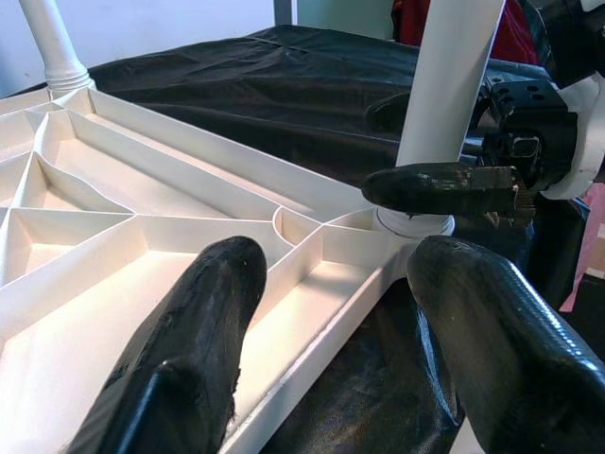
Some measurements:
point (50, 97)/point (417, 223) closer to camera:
point (417, 223)
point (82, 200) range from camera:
0.28 metres
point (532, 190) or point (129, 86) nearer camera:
point (532, 190)
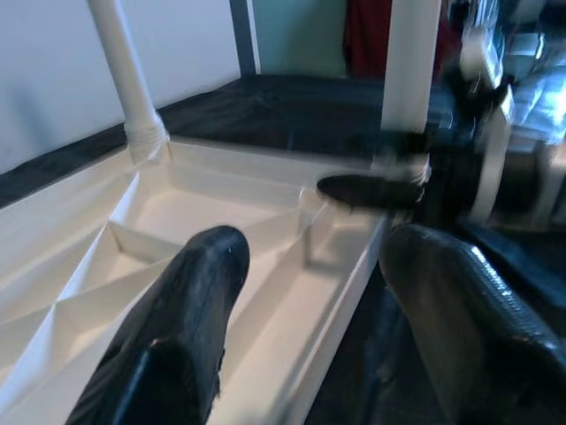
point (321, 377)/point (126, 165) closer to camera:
point (321, 377)
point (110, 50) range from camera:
0.38 metres
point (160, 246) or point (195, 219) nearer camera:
point (160, 246)
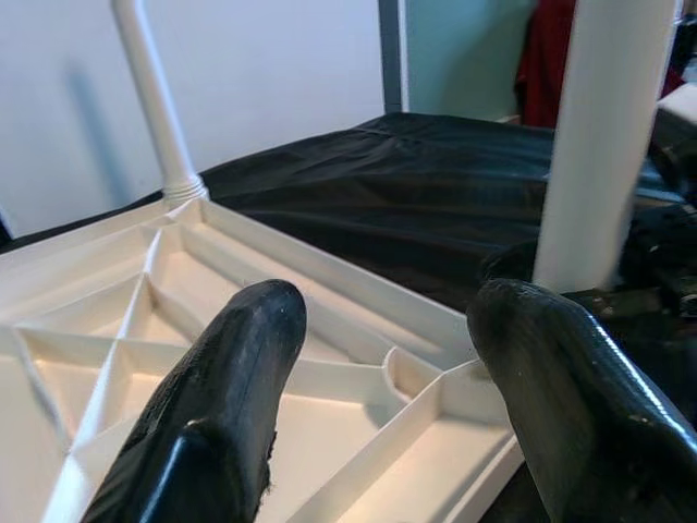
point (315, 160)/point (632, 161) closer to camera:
point (632, 161)
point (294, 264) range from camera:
0.37 metres
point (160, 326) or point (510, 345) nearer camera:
point (510, 345)
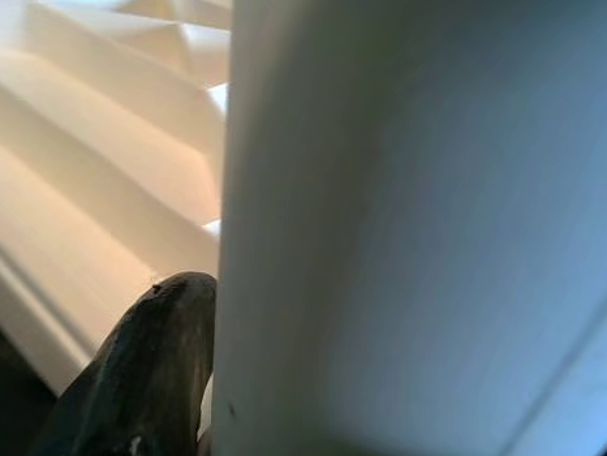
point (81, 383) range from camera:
0.06 metres
